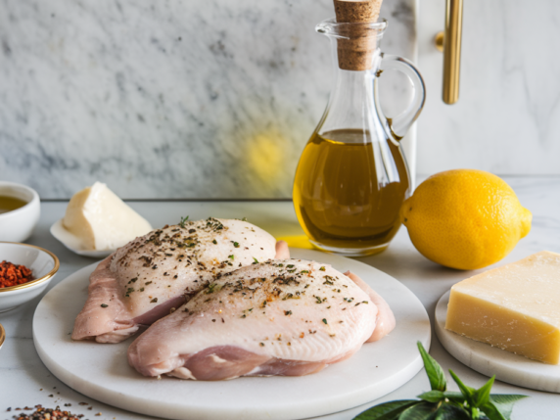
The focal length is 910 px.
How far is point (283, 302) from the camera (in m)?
0.60
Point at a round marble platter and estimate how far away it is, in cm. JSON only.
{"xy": [236, 393], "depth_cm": 57.0}
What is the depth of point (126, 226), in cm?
79.6
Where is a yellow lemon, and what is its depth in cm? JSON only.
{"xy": [465, 218], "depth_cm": 70.9}
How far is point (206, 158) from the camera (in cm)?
93.6
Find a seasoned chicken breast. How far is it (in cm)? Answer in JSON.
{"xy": [263, 324], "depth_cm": 58.7}
